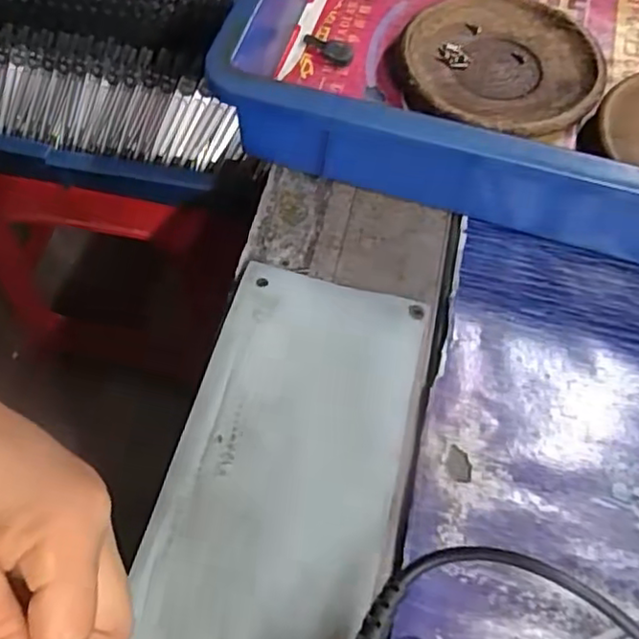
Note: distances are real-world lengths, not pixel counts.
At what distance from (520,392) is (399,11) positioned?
25.2 centimetres

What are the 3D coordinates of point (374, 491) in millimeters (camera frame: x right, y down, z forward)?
(19, 69, 307)

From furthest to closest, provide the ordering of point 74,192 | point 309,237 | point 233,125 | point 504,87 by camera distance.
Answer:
point 74,192
point 233,125
point 504,87
point 309,237

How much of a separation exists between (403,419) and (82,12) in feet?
1.587

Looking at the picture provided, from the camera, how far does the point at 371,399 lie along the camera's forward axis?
320 millimetres

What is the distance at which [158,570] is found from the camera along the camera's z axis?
11.07 inches

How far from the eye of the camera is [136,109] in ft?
1.615

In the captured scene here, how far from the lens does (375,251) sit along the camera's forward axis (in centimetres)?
35.8

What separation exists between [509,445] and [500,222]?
4.38 inches

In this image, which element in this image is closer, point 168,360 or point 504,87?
point 504,87

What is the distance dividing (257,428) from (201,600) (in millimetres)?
70

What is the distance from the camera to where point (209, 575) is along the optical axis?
0.929 ft

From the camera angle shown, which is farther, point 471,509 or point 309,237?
point 309,237

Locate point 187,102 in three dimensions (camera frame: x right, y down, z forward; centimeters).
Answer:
(-10.7, -17.7, 48.7)

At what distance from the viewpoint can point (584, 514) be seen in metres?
0.321

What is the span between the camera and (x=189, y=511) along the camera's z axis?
0.959 feet

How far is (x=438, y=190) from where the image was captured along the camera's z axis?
0.345 metres

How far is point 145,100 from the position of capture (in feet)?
1.603

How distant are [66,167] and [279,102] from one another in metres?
0.257

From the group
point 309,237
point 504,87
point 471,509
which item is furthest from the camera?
point 504,87

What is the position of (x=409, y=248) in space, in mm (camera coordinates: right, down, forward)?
(45, -43, 360)

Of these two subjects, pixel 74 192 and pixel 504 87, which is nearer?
pixel 504 87

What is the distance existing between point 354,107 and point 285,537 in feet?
0.620
